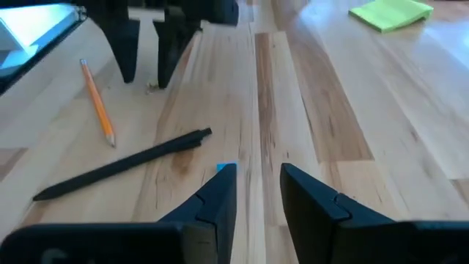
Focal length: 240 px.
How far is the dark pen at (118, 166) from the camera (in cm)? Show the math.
Physical size ~ 14.7 cm
Edges: (33, 197), (211, 133)
Apparent size = sqrt((211 - 33)**2 + (197 - 133)**2) = 189 px
Distance from the camera = focal length * physical size / apparent size = 240 * 14.7 / 189 = 18.7 cm
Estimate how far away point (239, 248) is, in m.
0.150
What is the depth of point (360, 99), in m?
0.232
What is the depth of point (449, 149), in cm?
18.5
